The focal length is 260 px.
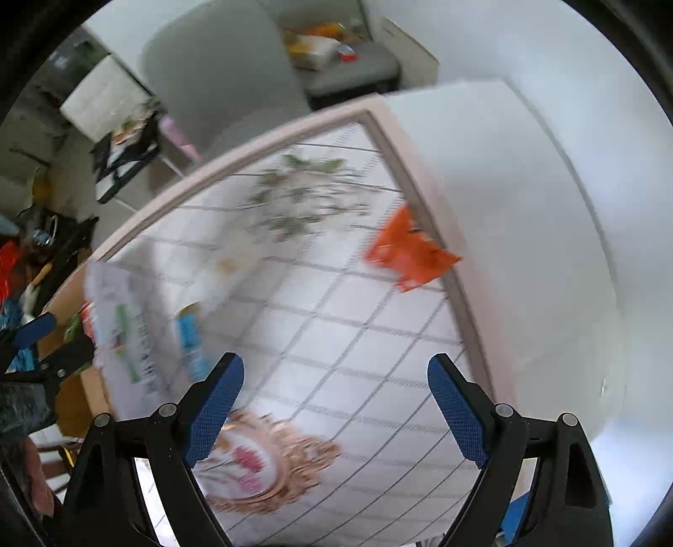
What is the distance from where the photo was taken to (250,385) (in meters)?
0.308

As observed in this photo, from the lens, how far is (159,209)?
1.153ft

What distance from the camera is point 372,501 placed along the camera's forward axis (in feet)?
0.918

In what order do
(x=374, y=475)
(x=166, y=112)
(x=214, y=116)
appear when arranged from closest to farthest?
1. (x=374, y=475)
2. (x=166, y=112)
3. (x=214, y=116)

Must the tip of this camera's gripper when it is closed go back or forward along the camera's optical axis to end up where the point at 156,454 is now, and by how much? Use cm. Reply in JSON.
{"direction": "back", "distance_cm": 8.1}

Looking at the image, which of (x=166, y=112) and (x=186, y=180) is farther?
(x=166, y=112)

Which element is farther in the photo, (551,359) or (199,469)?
(199,469)

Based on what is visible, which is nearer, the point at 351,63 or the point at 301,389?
the point at 301,389

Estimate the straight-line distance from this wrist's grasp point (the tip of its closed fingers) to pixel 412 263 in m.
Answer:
0.157

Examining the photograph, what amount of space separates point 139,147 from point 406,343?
1160 mm

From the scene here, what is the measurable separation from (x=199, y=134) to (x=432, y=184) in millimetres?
744

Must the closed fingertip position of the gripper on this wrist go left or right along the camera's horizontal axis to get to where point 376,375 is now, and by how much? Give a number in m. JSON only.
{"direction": "right", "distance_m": 0.048}

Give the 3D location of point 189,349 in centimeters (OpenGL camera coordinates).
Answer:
(-20.8, -9.1, -32.2)

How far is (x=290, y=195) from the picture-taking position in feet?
1.067

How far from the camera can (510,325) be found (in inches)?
11.05

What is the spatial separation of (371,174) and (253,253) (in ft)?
0.609

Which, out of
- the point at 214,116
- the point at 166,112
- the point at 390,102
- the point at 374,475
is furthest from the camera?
the point at 214,116

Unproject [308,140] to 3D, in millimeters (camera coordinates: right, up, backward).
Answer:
(-38, 210, -332)

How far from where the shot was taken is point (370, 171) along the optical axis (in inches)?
12.49

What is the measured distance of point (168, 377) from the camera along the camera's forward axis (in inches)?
12.57

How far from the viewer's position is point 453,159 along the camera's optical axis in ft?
1.006

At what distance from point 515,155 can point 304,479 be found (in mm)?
584

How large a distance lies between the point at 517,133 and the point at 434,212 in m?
0.249

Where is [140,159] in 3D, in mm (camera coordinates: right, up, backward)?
(-800, 521, -749)

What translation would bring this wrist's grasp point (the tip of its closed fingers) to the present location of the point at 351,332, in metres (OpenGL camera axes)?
(0.018, -0.017, -0.171)

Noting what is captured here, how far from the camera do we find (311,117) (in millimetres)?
336

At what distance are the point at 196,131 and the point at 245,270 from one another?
646 mm
